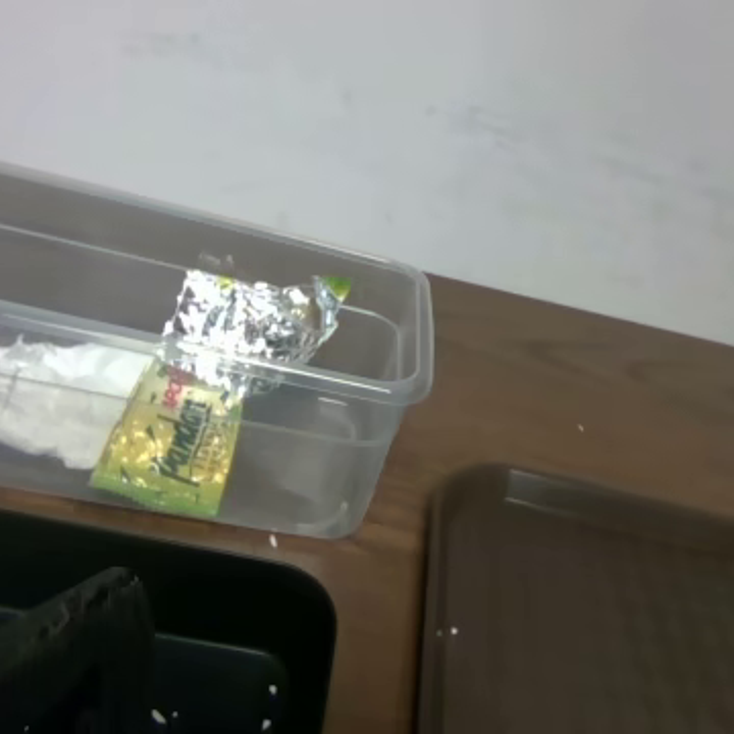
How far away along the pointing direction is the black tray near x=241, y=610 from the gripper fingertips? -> Around 11.3 cm to go.
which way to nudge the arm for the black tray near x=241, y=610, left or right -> Confirmed: left.
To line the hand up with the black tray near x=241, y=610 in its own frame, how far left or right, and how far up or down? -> Go 8.0 cm left and 12.1 cm down.
